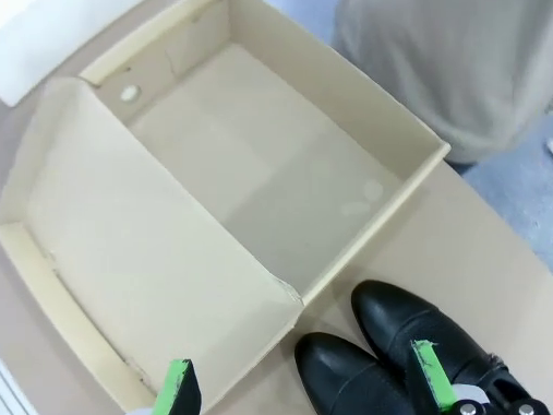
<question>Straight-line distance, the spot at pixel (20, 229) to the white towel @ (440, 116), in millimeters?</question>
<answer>no white towel visible</answer>
<question>In this picture, how far from the camera is the spot at pixel (197, 140), in millimeters?</question>
<answer>489 mm</answer>
<question>At which pixel can you see the box, and how far away, in millimeters?</question>
<answer>(375, 226), 336 mm</answer>
